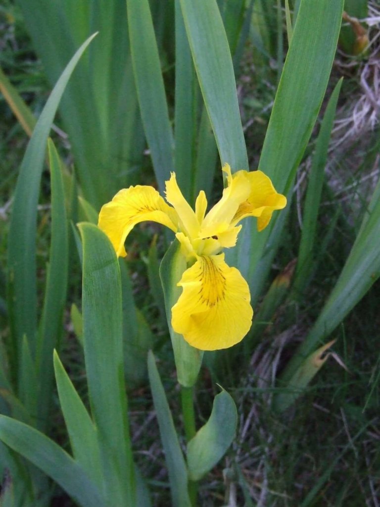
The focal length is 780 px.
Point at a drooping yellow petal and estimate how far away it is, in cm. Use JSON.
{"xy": [212, 305], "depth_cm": 31.6}
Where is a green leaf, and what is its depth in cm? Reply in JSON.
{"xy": [27, 223], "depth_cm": 42.5}
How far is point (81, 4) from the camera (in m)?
0.481
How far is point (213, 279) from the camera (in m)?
0.324
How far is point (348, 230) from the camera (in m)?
0.490
